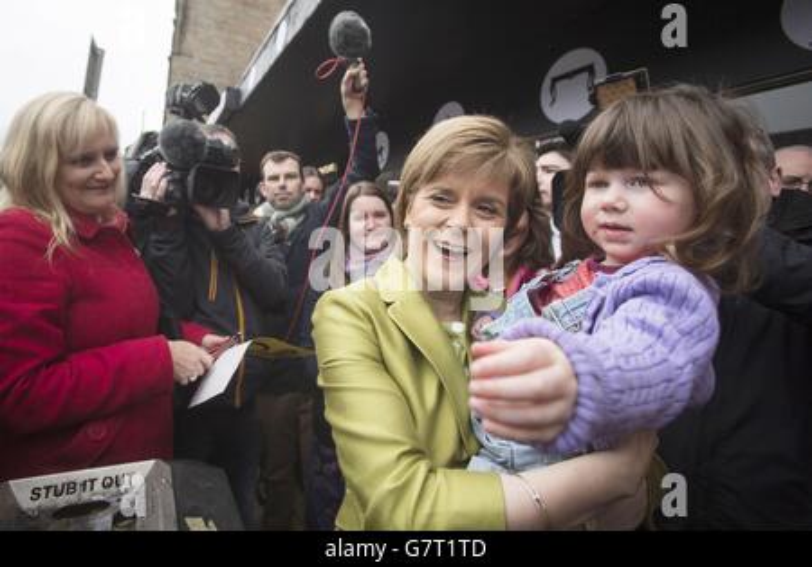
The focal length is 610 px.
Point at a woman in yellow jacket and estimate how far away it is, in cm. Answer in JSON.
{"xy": [430, 362], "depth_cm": 105.5}
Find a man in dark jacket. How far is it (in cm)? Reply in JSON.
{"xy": [295, 316], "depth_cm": 204.7}
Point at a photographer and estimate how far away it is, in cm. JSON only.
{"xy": [224, 304], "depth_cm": 176.9}
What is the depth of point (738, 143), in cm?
107.8
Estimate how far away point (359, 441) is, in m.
0.970
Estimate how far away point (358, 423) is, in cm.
97.9
